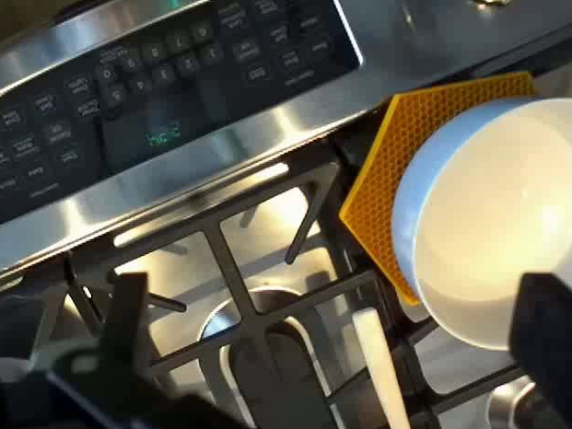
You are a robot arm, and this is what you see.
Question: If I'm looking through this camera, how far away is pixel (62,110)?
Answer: 46.1 centimetres

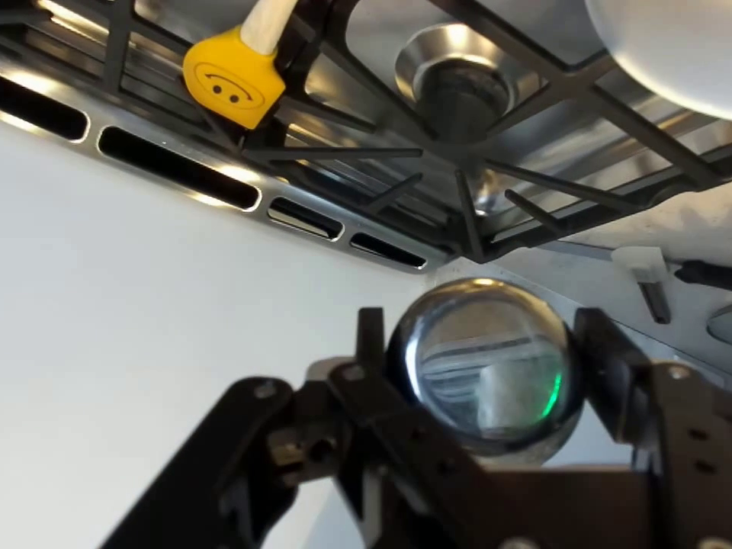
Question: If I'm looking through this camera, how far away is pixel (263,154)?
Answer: 47.4 centimetres

